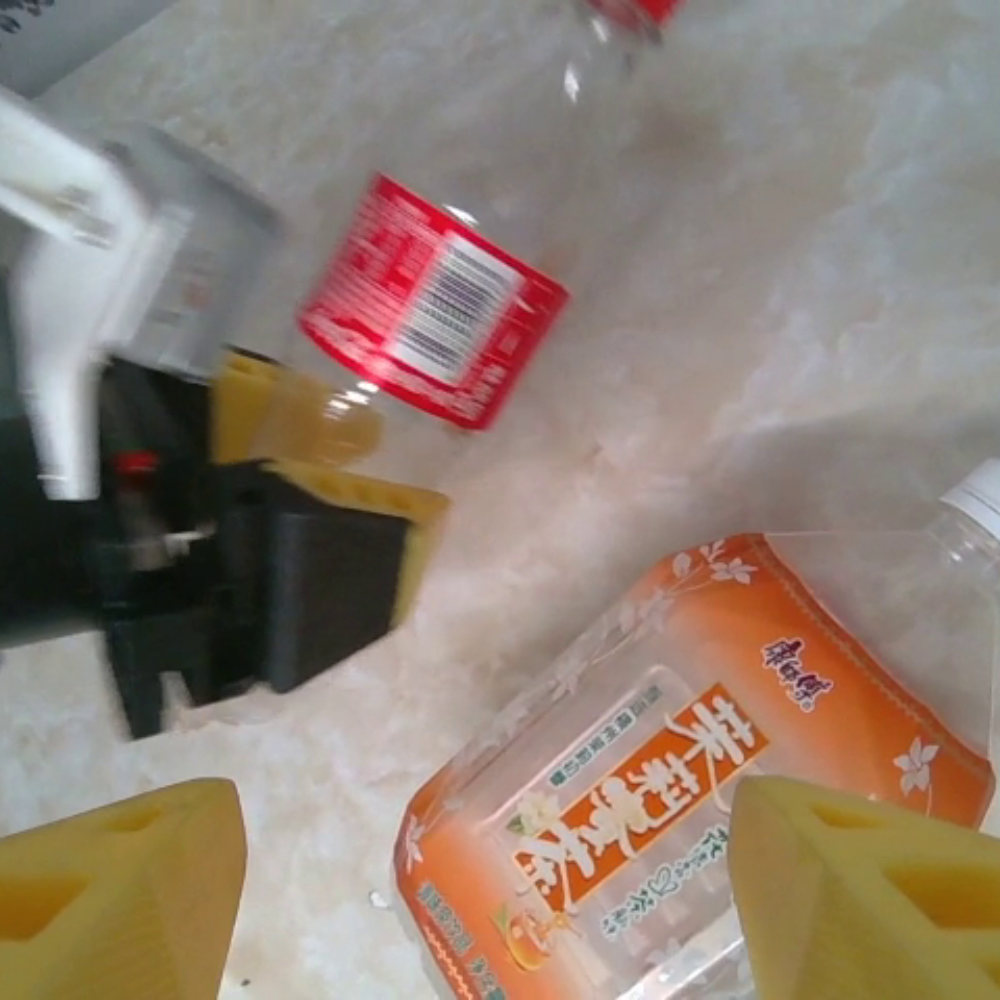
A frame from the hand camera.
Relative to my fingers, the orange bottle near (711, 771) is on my right.
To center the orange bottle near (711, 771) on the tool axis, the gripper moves 5.4 cm to the right and 6.8 cm down.
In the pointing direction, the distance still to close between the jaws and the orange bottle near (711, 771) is 7.8 cm.
